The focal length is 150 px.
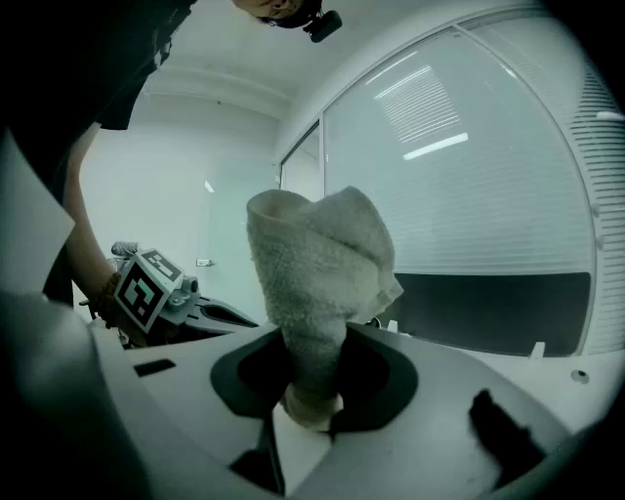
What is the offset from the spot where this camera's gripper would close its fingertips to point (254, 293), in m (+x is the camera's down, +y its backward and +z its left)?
(0.480, -1.577, 0.730)

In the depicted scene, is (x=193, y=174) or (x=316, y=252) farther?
(x=193, y=174)

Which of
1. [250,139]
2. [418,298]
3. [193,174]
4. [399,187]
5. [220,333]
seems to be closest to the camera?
[220,333]

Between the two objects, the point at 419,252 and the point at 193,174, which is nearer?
the point at 419,252

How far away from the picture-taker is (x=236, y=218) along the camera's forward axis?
159.5 centimetres

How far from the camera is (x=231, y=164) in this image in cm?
151.2

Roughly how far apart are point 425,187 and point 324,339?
666 mm

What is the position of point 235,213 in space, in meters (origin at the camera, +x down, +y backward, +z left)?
(-0.430, -1.588, 0.930)

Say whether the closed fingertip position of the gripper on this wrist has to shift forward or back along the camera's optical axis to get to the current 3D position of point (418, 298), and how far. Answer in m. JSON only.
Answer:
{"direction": "forward", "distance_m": 0.358}

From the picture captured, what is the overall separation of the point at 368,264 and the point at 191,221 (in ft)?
6.214

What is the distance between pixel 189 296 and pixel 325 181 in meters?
1.051

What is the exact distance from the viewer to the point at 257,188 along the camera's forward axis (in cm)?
170.2

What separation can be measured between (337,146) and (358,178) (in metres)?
0.356

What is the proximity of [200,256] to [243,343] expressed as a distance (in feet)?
5.925

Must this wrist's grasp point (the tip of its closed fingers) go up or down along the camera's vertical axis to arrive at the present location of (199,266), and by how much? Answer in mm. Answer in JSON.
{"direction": "down", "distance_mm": 127}

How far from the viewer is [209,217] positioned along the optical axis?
4.697 feet

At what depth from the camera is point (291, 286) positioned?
80mm

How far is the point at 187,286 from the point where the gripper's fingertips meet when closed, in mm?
176

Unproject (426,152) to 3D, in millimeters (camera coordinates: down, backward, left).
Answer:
(-404, -459, -464)

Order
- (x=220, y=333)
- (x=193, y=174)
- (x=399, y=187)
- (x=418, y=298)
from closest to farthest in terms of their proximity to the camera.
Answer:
(x=220, y=333)
(x=418, y=298)
(x=399, y=187)
(x=193, y=174)

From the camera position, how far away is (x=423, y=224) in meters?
0.498

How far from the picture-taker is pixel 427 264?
1.581ft

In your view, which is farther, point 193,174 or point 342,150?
point 193,174

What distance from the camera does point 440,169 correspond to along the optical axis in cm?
42.2

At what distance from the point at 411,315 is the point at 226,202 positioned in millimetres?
1923

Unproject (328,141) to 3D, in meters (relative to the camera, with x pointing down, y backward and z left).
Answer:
(-0.837, -0.980, -0.106)

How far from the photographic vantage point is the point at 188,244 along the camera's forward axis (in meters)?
1.328
